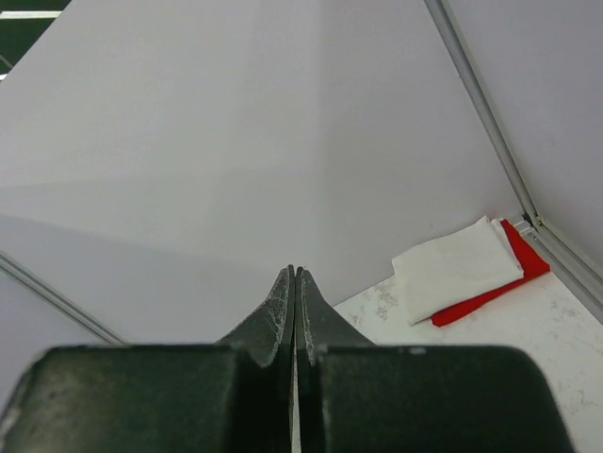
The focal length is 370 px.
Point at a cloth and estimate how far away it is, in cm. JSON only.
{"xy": [445, 271], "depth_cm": 83.8}
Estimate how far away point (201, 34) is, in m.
0.710
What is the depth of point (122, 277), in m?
1.024
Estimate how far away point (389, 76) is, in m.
0.748
